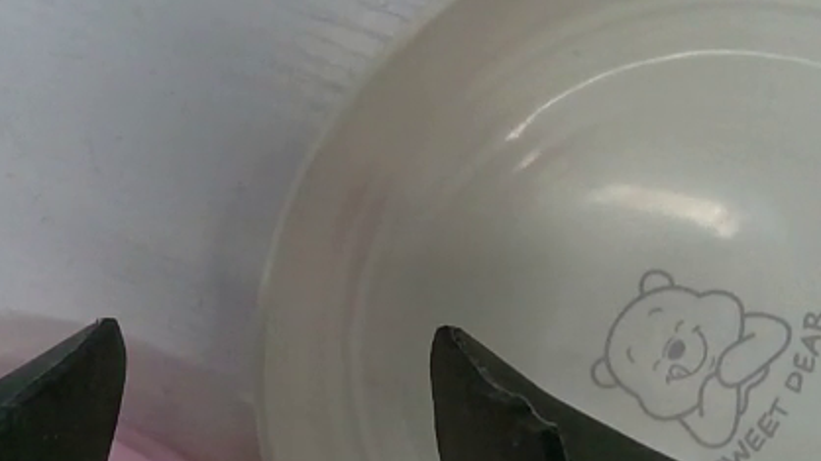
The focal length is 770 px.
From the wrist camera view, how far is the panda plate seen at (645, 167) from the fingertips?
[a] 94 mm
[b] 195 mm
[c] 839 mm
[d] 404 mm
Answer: [a]
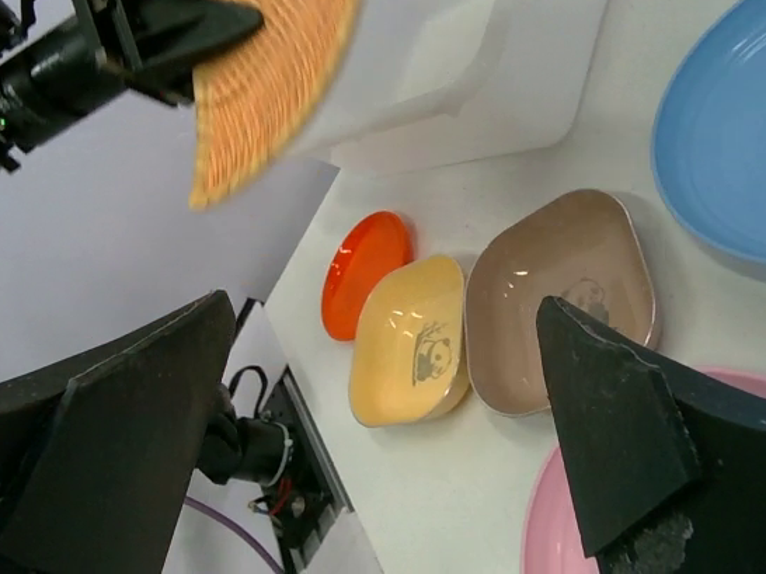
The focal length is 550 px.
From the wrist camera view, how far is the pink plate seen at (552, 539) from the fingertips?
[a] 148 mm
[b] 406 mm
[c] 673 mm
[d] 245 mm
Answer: [d]
